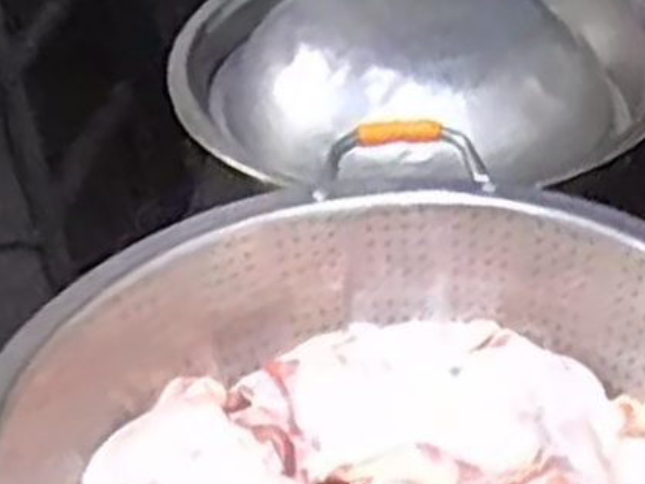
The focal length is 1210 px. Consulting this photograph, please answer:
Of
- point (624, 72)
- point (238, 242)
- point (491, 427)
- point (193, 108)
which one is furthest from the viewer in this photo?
point (624, 72)

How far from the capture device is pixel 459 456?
581 mm

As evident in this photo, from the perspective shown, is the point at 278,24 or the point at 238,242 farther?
the point at 278,24

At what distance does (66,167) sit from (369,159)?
0.948m

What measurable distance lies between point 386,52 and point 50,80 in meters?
0.846

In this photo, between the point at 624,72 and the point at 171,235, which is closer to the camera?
the point at 171,235

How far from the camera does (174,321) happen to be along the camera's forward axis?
67.7 centimetres

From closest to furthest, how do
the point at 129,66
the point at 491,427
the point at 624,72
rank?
the point at 491,427 < the point at 624,72 < the point at 129,66

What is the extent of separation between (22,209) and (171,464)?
3.373 ft

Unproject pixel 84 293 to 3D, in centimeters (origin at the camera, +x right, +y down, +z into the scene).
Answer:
(-12.1, 2.6, 63.0)

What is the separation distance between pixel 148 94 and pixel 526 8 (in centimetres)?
88.1

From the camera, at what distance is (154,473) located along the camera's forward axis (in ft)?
1.938

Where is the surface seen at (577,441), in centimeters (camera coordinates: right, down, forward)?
(12.9, 10.1, 60.9)

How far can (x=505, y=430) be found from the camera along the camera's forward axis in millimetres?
604

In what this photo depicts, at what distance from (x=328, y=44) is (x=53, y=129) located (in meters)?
0.838

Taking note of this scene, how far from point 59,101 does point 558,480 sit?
3.770 ft

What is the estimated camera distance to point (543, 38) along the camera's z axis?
0.847 meters

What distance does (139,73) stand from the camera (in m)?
1.645

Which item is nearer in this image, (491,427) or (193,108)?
(491,427)

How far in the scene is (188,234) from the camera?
657 millimetres

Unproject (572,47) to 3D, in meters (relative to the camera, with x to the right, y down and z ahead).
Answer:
(0.178, -0.139, 0.852)

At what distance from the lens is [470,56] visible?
81.2 cm

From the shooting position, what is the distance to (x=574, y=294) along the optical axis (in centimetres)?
66.6
